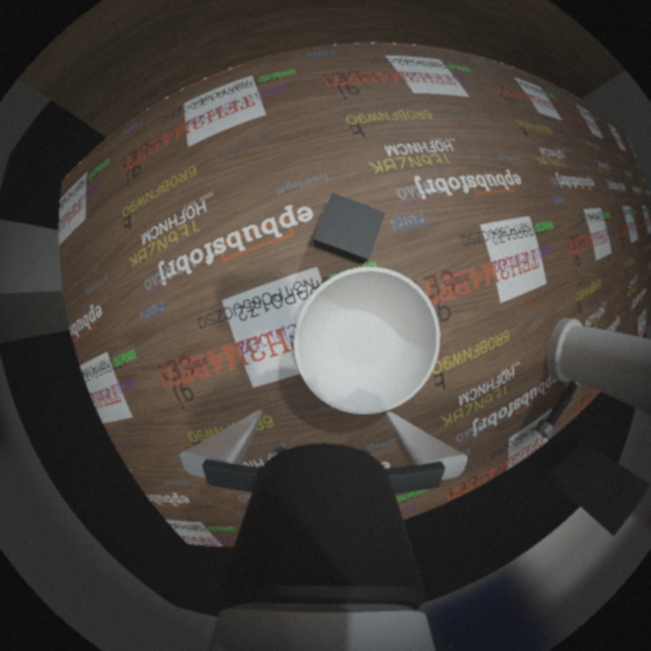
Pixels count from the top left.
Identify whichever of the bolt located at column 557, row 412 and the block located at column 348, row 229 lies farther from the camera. The bolt, it's more distant.
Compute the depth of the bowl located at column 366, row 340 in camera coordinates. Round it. It's about 9 in away.
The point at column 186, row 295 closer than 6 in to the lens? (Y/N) N
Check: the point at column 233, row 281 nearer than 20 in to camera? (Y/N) Y
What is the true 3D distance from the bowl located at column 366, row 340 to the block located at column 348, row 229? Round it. 4 in or so.
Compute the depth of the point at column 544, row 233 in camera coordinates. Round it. I'd estimate 9 in.
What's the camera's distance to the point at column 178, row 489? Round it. Close to 10 in.
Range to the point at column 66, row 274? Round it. Close to 8 in.
